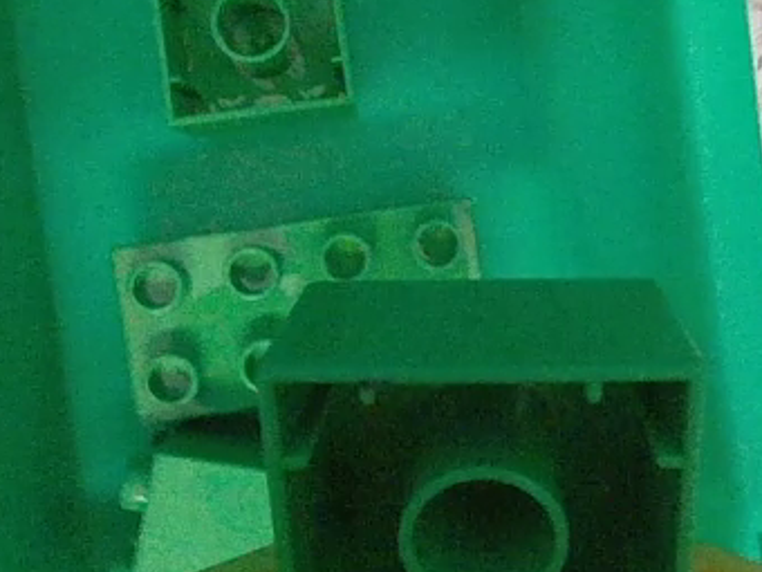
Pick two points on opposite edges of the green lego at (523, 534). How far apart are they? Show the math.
Physical size ≈ 3.2 cm
Edge pixels: (274, 534), (684, 534)
Apparent size = 684 - 274 = 410 px
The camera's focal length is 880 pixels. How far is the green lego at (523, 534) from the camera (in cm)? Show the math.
Distance = focal length × physical size / apparent size = 880 × 3.2 / 410 = 6.9 cm
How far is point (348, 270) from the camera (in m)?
0.16
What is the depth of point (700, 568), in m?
0.08
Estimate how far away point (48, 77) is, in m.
0.16
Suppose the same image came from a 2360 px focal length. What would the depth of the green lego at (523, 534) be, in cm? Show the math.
Distance = focal length × physical size / apparent size = 2360 × 3.2 / 410 = 18.4 cm
